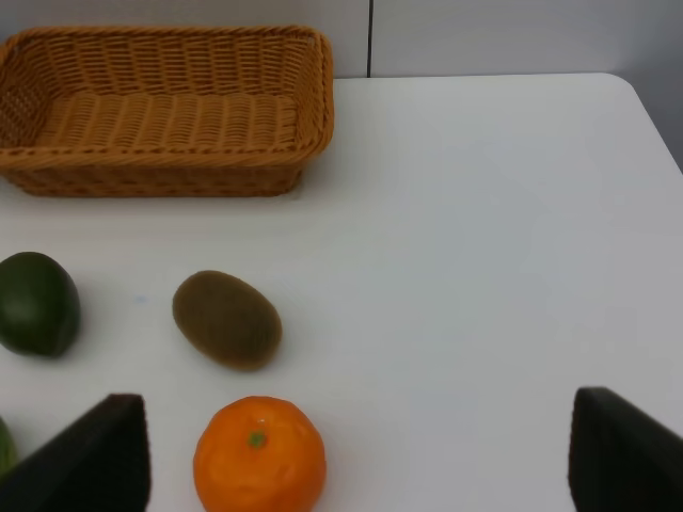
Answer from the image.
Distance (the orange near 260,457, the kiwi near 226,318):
106 millimetres
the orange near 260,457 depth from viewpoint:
337 millimetres
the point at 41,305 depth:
415 millimetres
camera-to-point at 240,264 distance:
496 millimetres
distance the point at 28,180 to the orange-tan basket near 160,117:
145 millimetres
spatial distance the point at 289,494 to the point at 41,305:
205 millimetres
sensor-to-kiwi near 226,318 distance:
415 millimetres
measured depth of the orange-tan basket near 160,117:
617 millimetres
